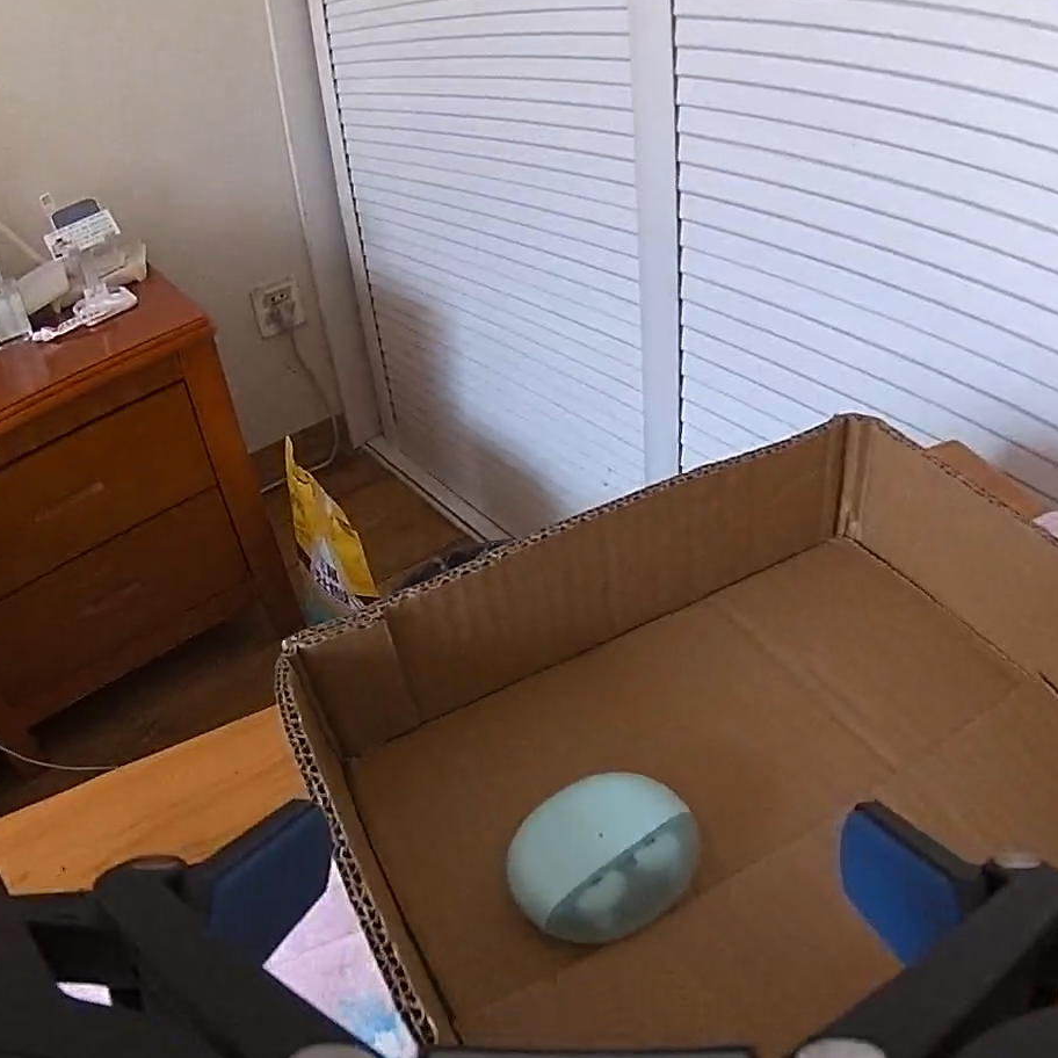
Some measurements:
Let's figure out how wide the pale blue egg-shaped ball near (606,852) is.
57 mm or so.
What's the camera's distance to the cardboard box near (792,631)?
341 mm, roughly.
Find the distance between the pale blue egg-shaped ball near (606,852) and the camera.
Its depth is about 244 mm.
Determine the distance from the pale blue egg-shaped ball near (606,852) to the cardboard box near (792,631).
Estimated: 138 mm.
